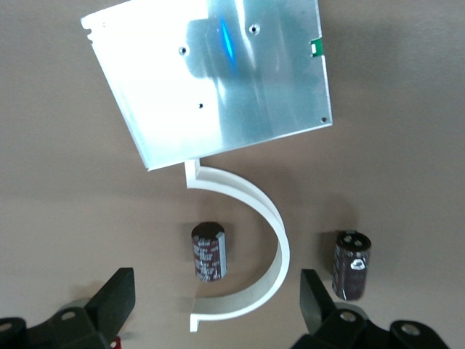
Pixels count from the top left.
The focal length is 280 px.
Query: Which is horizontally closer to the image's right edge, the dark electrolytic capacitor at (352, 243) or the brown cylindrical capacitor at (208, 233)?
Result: the dark electrolytic capacitor
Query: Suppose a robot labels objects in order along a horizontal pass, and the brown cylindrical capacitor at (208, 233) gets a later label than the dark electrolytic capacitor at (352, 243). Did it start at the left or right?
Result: right
